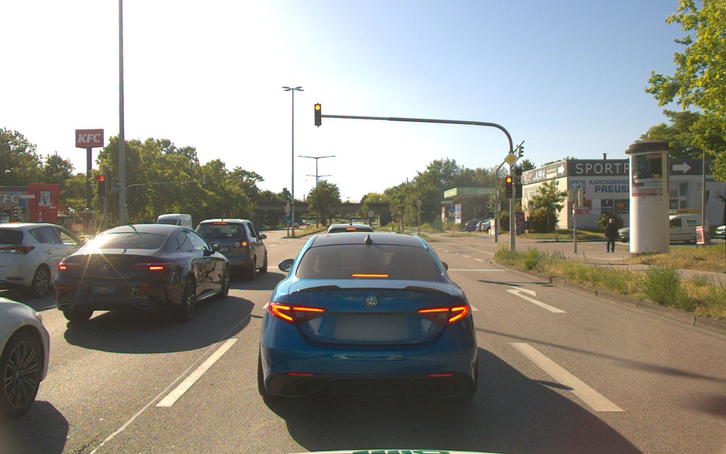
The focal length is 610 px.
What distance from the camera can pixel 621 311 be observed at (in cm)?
1133

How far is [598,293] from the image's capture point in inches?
549

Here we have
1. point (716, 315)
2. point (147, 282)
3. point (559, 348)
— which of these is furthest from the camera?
point (716, 315)

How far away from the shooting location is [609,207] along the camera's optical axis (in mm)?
55657

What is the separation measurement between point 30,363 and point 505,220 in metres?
60.2

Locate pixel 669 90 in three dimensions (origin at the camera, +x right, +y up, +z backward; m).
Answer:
(12.20, 5.14, -24.78)

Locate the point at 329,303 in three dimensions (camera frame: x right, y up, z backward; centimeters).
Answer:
(-29, -57, -456)

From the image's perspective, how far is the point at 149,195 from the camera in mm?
73393

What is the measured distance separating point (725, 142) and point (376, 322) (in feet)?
54.9

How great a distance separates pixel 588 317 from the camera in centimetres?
1034

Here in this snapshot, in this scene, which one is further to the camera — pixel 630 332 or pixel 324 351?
pixel 630 332

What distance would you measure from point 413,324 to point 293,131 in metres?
58.1

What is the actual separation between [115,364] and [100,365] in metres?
0.15

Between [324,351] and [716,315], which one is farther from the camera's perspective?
[716,315]

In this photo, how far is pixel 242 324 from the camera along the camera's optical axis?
9.11 metres

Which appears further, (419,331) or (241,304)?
(241,304)

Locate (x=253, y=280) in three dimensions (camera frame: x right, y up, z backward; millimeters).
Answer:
(-3043, -1444, -16091)

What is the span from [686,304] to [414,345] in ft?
25.9

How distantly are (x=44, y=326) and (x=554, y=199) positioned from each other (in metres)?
51.3

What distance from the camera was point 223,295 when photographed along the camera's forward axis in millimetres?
12235

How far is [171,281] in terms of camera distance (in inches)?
343

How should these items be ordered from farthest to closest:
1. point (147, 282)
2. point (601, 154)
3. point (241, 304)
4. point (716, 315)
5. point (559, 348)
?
point (601, 154) > point (241, 304) > point (716, 315) > point (147, 282) > point (559, 348)

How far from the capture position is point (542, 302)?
1251cm
